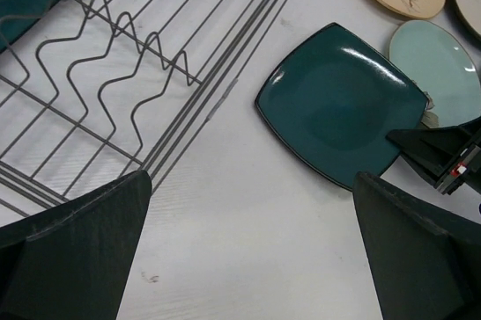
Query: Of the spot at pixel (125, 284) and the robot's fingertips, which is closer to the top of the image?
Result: The robot's fingertips.
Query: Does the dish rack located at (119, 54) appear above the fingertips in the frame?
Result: Yes.
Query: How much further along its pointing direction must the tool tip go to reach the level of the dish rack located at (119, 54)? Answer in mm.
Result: 223 mm.
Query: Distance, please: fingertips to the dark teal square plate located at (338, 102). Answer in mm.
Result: 302 mm.
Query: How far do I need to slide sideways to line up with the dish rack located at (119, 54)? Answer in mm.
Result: Left: 153 mm.
